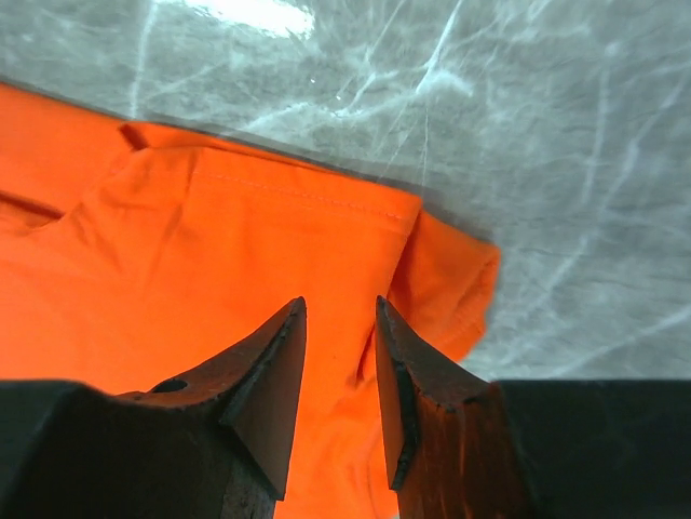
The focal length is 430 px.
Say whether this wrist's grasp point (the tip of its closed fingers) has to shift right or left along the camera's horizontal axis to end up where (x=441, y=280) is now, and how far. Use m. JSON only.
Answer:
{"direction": "right", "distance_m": 0.044}

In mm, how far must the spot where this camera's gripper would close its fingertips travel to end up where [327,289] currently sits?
50

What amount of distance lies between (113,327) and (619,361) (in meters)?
0.296

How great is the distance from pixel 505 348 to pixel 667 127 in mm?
128

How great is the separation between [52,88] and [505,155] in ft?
0.721

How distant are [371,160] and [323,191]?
0.095 feet

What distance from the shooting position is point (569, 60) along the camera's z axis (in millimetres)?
170

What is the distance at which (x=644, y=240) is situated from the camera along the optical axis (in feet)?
0.644

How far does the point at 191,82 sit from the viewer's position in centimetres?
19.5

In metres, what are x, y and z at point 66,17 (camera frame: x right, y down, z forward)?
(-0.131, -0.109, 0.191)

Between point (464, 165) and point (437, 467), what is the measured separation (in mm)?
158

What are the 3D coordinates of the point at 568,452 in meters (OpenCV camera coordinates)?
(0.015, 0.014, 0.030)

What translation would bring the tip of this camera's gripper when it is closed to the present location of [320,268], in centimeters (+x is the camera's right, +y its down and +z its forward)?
(-1.0, -1.3, 4.9)

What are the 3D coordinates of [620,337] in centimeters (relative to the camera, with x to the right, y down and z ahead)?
(13.9, 4.2, 22.0)

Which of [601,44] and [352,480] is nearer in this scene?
[601,44]

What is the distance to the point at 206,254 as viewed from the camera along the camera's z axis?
0.212 metres

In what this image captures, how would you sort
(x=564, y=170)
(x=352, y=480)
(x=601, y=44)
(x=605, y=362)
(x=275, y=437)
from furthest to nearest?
1. (x=352, y=480)
2. (x=605, y=362)
3. (x=564, y=170)
4. (x=601, y=44)
5. (x=275, y=437)

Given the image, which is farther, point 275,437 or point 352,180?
point 352,180

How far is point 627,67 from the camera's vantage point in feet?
0.550

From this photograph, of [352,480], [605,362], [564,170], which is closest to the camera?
[564,170]

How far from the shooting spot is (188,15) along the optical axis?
0.601 feet

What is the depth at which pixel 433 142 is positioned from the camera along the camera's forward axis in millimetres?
191

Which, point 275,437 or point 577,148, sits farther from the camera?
point 577,148

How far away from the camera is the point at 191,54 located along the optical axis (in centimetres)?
19.0

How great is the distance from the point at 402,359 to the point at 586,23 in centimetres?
15.6

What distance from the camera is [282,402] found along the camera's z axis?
11.1 centimetres

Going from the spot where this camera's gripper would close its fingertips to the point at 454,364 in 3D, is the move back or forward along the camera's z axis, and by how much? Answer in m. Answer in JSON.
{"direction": "back", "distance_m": 0.060}
